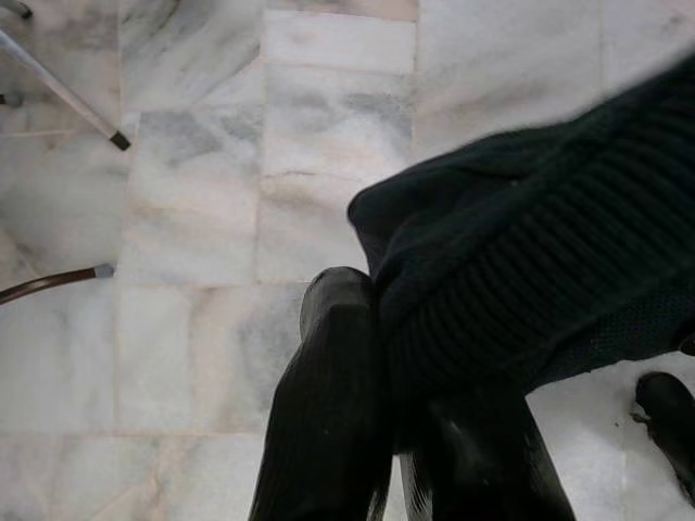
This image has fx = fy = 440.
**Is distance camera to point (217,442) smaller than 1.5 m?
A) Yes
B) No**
A

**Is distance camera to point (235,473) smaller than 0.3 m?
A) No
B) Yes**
A

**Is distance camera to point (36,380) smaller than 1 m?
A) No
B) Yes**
B

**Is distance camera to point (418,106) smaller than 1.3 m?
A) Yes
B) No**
A

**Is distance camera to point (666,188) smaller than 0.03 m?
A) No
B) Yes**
A

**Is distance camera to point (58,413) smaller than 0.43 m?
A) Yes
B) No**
B

